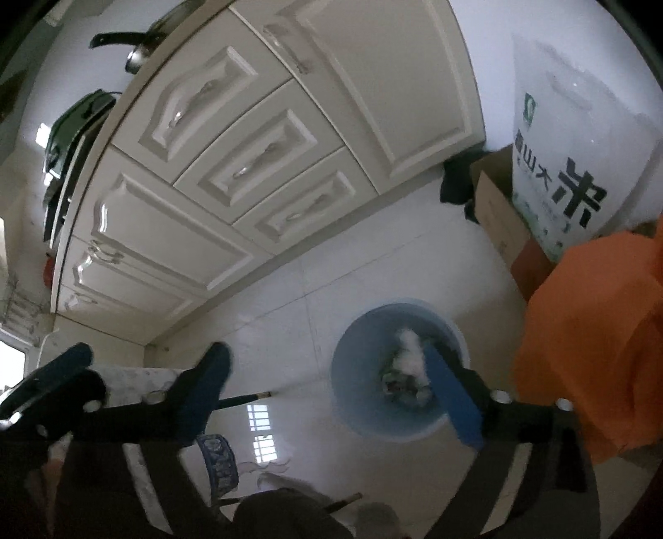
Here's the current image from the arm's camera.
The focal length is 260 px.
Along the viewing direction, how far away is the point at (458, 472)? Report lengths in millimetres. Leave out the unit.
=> 422
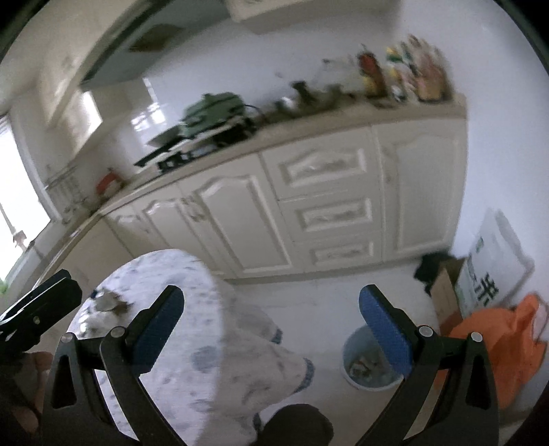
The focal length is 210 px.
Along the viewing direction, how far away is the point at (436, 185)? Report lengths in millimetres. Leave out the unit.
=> 639
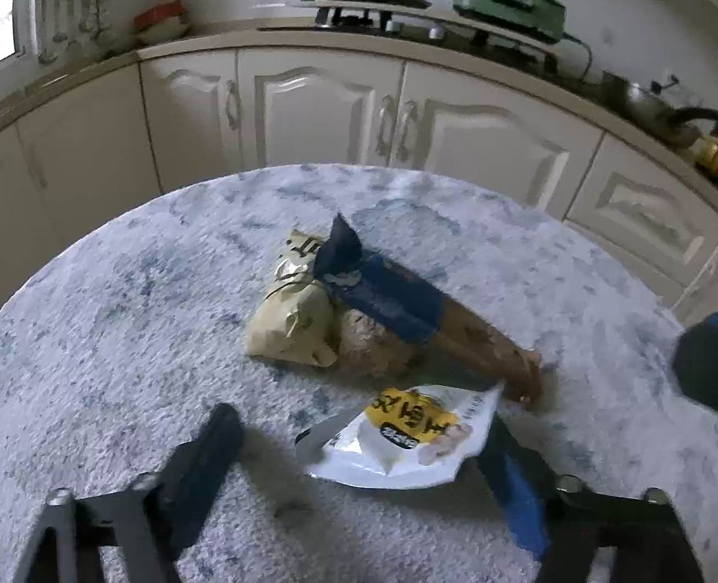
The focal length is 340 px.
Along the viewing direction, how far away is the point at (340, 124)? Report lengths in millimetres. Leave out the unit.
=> 662
